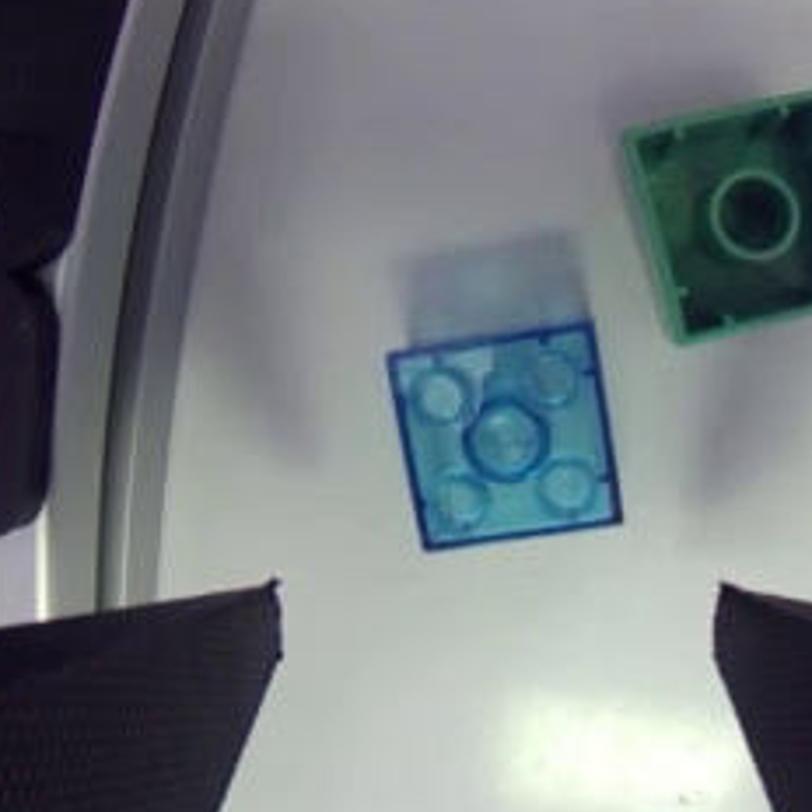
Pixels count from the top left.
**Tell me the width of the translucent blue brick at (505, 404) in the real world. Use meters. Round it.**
Just about 0.03 m.

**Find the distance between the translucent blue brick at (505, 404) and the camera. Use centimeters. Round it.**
Estimated at 12 cm.

